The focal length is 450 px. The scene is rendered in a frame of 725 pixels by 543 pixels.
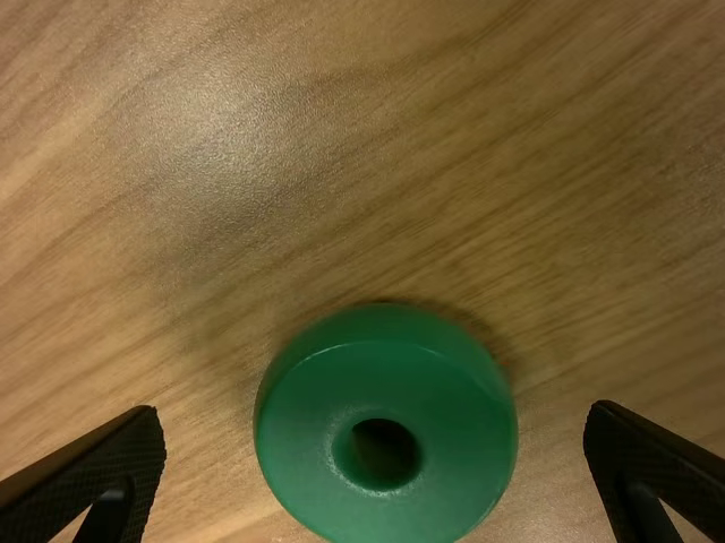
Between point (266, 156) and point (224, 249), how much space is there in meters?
0.024

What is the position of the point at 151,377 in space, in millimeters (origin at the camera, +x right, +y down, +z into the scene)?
(-56, 28, 114)

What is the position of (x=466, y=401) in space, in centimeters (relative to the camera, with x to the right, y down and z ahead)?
(1.9, 2.5, 8.5)

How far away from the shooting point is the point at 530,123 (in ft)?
0.289

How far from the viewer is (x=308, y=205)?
0.319 ft

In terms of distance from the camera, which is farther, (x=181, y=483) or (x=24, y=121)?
(x=181, y=483)

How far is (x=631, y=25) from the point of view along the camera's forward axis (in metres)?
0.081

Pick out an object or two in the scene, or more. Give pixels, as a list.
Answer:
- dark green ring (300, 434)

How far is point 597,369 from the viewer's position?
0.331 ft

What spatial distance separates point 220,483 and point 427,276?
0.269ft

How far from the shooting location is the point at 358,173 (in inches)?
3.71

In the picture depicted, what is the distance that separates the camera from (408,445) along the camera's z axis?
0.096 meters

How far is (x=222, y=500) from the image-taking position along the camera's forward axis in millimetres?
123

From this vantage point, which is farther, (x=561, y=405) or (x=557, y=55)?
(x=561, y=405)

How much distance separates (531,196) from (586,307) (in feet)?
0.092

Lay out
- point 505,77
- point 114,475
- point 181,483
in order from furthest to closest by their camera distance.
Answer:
point 181,483
point 505,77
point 114,475

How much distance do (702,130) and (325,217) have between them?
0.077 meters

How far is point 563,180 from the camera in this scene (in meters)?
0.090
